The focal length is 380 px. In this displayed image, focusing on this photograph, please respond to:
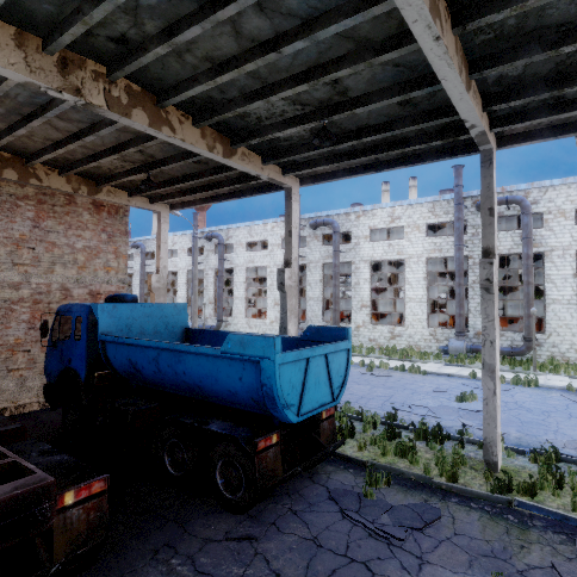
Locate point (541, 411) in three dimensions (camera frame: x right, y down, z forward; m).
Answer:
(8.93, 4.32, 13.17)

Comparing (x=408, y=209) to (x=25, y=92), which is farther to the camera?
(x=408, y=209)

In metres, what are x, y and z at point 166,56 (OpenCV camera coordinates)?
(-2.29, -4.40, 7.19)

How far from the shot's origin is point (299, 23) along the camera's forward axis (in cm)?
611

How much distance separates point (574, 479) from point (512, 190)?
68.3ft

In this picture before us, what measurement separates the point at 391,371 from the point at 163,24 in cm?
1837

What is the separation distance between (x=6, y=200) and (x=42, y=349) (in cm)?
515

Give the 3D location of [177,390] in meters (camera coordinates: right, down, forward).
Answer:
(-2.56, 2.36, 9.09)

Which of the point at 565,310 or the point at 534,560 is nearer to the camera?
the point at 534,560

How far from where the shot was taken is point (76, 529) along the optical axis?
520 centimetres

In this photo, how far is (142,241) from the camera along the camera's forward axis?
49147 millimetres

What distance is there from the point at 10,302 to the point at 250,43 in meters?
11.6

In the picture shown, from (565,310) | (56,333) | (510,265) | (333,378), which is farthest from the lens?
(510,265)

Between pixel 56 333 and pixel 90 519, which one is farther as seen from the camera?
pixel 56 333

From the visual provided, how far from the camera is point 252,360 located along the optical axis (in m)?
6.88

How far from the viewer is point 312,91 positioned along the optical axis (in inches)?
312

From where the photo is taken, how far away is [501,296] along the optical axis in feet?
214

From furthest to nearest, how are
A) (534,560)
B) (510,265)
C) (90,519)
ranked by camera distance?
1. (510,265)
2. (534,560)
3. (90,519)

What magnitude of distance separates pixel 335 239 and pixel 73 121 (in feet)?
75.2

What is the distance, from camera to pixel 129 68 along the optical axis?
7.18 metres

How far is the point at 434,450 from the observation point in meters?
9.91

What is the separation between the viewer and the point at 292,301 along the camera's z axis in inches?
492

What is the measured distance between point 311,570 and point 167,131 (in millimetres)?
8774
